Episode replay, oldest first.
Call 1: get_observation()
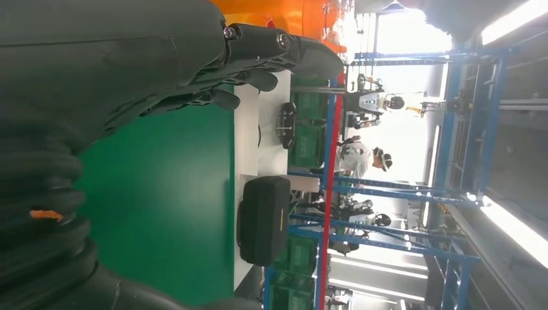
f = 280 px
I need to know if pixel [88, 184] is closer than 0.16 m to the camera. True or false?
False
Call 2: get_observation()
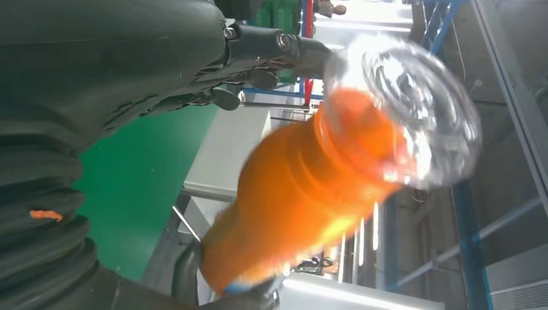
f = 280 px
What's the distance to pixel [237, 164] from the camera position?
1.523 m
